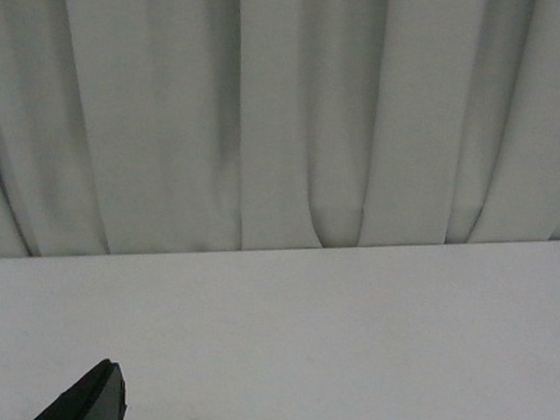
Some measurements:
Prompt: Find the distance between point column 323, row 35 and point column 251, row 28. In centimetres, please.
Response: It comes to 6.3 centimetres.

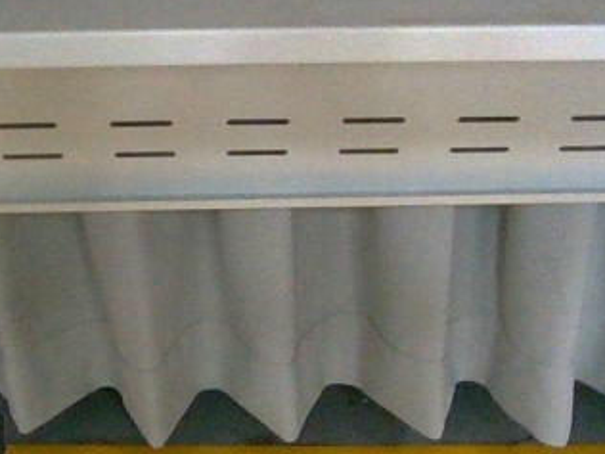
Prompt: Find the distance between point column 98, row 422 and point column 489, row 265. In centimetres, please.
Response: It comes to 43.2 centimetres.

